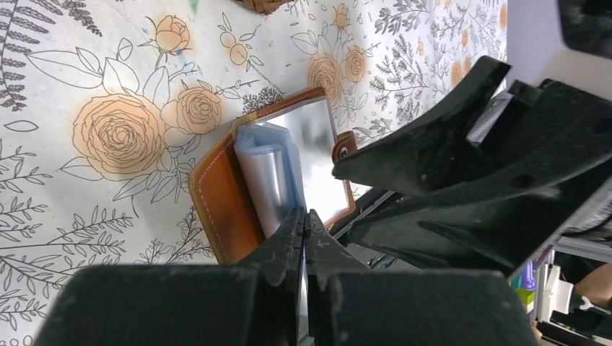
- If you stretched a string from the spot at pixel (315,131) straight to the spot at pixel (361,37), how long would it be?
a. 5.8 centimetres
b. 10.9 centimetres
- b
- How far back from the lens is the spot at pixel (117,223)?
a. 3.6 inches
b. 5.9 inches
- b
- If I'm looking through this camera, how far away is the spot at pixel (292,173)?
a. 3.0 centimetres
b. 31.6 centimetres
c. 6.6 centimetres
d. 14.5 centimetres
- d
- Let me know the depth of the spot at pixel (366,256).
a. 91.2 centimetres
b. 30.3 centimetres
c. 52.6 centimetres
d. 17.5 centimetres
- b
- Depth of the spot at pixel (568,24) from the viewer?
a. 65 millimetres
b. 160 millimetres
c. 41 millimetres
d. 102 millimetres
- b
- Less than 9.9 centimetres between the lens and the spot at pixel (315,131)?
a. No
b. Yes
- a
